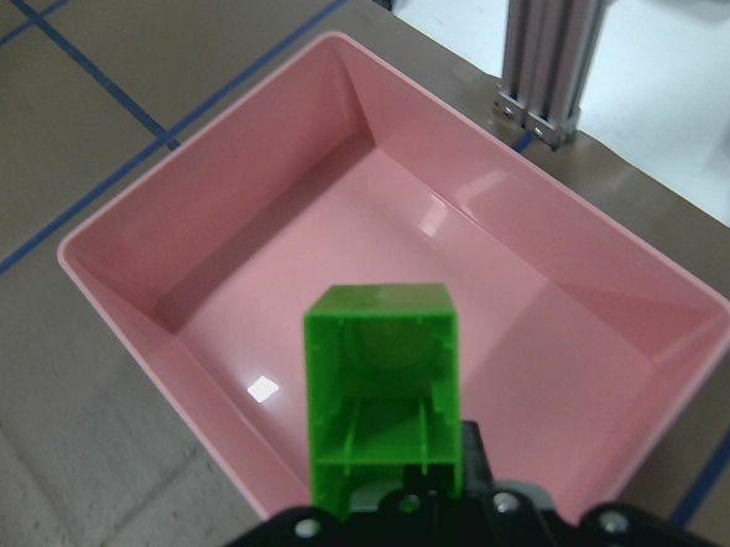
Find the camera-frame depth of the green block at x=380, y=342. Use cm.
16.5
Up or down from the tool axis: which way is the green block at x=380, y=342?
up
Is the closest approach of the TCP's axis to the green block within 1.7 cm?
nope
